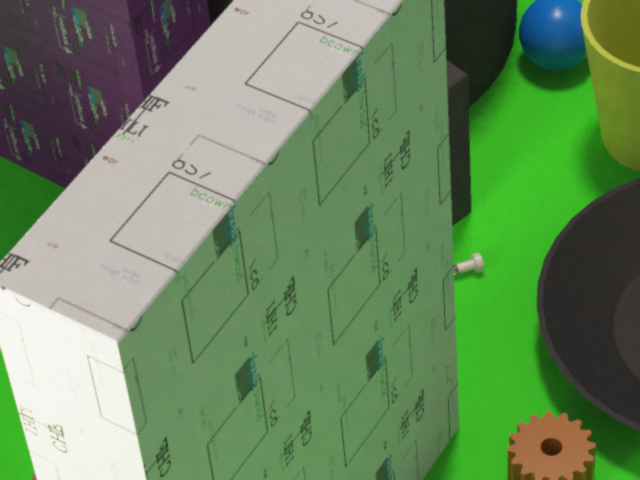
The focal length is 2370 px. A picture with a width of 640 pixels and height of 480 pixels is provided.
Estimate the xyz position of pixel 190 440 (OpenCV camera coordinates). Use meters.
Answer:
(-0.046, 0.071, 0.844)

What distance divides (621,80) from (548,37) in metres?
0.09

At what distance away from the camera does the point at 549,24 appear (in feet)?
4.00

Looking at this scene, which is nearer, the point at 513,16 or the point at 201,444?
the point at 201,444

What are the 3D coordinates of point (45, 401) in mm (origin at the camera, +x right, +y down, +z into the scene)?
(-95, 56, 825)

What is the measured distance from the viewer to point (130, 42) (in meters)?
1.08

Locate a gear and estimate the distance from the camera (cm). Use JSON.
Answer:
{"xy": [551, 450], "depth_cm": 107.5}

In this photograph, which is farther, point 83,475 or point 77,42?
point 77,42

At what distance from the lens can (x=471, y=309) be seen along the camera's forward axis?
1148 millimetres

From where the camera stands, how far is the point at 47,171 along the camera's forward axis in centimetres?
121.4

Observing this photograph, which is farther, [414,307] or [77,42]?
[77,42]

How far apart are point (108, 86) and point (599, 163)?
0.845 ft

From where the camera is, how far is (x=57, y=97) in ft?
3.80

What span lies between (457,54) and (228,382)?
38.5 cm

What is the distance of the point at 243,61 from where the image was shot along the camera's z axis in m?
0.84

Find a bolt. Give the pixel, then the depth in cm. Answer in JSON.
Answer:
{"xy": [470, 264], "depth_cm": 115.7}

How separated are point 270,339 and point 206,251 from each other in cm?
8.4

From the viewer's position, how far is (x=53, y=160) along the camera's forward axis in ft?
3.94

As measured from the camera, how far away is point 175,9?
43.37 inches
